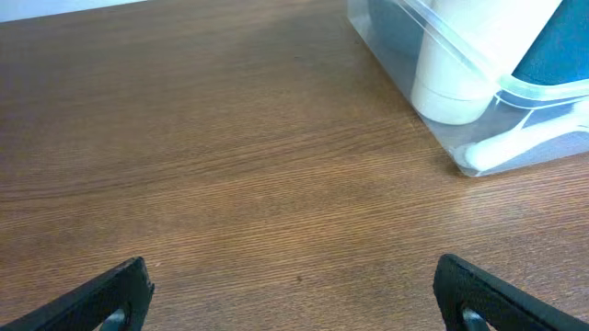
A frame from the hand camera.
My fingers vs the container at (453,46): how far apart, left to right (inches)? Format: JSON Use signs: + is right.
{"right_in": 4.4}

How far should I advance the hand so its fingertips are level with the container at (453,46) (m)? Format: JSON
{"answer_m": 0.153}

